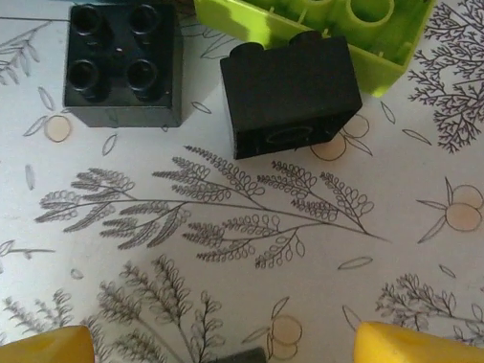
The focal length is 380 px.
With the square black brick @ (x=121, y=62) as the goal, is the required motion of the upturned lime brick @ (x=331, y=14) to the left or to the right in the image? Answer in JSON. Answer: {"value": "left"}
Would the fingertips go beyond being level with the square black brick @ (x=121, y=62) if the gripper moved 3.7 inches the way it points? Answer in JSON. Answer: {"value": true}
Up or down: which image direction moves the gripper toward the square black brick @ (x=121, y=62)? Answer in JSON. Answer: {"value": "up"}
